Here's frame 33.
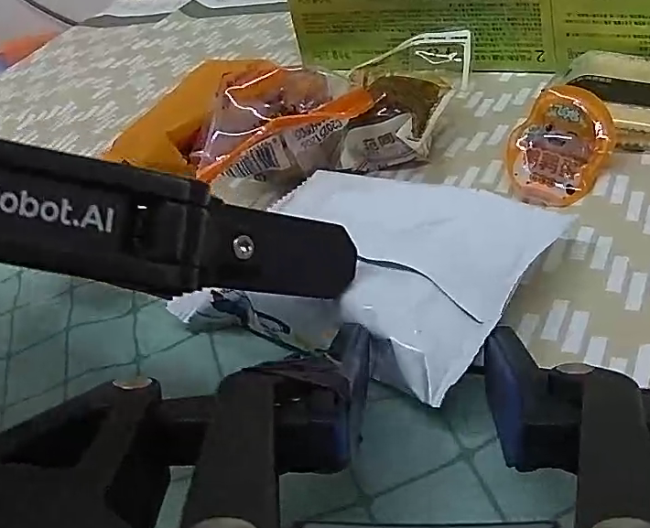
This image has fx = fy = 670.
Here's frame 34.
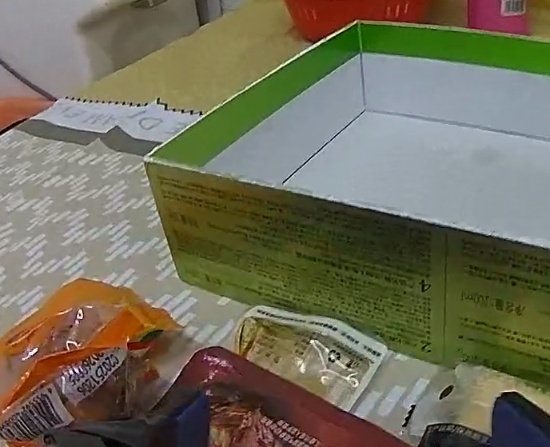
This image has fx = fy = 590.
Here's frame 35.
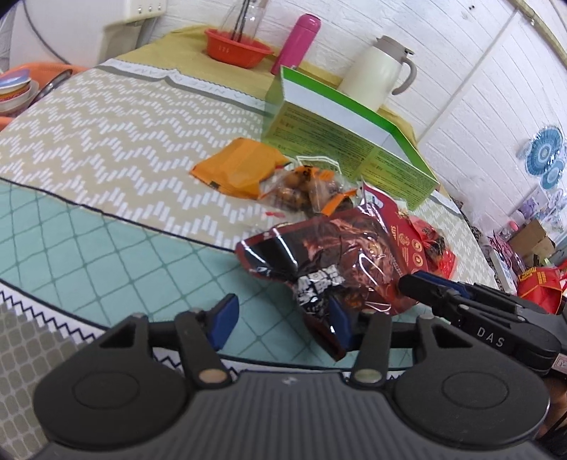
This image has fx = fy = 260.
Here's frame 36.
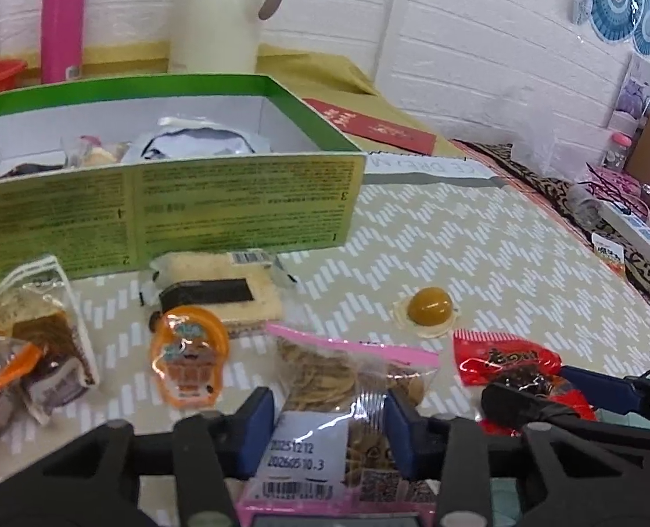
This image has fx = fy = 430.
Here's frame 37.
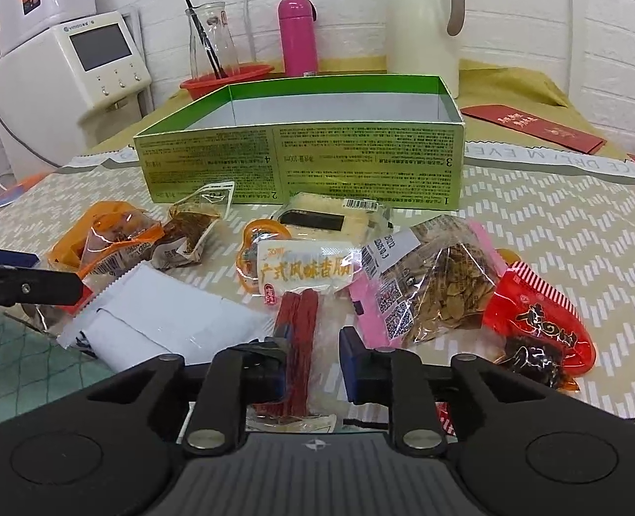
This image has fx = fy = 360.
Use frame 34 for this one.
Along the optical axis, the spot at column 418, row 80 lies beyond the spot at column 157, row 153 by 12.8 centimetres.
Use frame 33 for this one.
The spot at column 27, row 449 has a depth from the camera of 7.7 centimetres.
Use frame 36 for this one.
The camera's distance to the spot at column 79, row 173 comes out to 19.4 centimetres.
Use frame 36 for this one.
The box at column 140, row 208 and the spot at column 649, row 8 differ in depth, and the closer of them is the box at column 140, row 208.
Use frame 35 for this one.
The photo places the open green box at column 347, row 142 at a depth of 32.4 centimetres.
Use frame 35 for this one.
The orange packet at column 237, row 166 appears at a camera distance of 24.3 centimetres.
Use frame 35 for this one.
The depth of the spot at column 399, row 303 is 20.9 centimetres.
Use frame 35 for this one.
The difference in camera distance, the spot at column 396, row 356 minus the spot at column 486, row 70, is -40.1 centimetres.
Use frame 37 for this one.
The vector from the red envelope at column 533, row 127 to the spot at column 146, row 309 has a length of 51.7 centimetres.
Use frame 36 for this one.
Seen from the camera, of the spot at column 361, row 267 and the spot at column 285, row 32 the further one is the spot at column 285, row 32.
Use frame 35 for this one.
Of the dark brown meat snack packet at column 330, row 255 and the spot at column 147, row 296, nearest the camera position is the spot at column 147, row 296.
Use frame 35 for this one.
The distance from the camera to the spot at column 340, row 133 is 31.5 centimetres.
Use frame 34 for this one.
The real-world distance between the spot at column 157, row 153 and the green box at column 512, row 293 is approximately 16.6 centimetres.
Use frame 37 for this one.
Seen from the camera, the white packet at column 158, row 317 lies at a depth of 17.8 centimetres.
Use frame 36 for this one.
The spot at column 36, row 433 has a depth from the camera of 14.8 centimetres.
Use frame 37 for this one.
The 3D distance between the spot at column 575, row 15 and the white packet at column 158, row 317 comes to 84.1 centimetres.
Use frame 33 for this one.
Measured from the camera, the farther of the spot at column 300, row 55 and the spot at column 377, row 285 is the spot at column 300, row 55.
